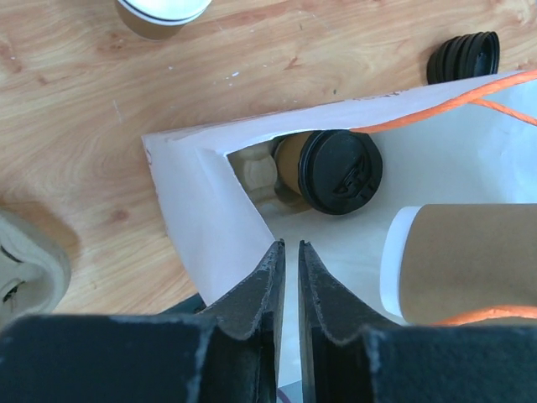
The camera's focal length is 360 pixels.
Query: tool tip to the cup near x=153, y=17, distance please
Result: about 0.232 metres
